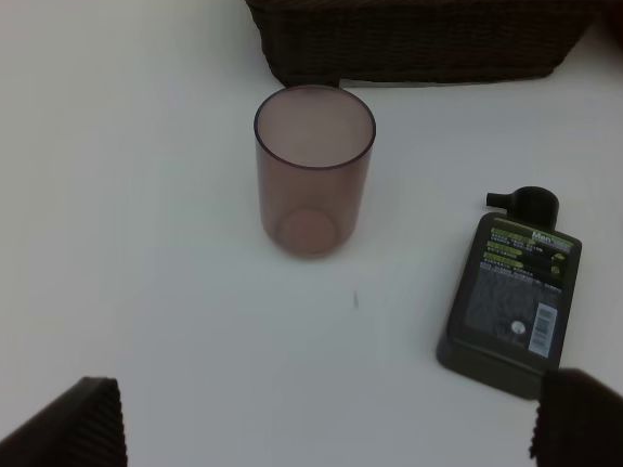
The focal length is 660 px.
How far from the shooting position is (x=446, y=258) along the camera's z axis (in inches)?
17.44

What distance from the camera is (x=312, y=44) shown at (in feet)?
1.587

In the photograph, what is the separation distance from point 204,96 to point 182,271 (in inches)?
6.31

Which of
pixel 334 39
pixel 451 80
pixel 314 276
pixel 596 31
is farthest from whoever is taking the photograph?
pixel 596 31

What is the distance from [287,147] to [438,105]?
0.553 ft

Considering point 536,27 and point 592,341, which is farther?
point 536,27

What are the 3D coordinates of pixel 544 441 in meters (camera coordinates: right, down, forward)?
(0.042, 0.037, 0.119)

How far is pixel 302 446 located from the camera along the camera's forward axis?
36.7cm

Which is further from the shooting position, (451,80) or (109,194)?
(451,80)

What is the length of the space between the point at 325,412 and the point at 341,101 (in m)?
0.183

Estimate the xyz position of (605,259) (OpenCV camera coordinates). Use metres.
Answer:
(0.199, 0.018, 0.448)

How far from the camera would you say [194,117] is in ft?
1.656

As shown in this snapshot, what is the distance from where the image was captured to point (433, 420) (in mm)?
379

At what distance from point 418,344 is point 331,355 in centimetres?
5.5

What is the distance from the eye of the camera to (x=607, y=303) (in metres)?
0.428

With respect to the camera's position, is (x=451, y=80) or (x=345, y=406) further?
(x=451, y=80)

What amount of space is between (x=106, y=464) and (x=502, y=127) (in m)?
0.458

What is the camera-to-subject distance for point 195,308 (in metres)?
0.412

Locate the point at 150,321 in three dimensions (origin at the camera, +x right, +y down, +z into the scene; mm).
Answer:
(-99, 54, 406)

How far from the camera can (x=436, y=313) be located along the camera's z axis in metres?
0.419

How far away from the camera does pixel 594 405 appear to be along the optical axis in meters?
0.102

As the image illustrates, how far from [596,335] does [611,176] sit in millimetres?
138

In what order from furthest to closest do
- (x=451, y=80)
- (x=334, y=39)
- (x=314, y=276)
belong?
(x=451, y=80) > (x=334, y=39) > (x=314, y=276)
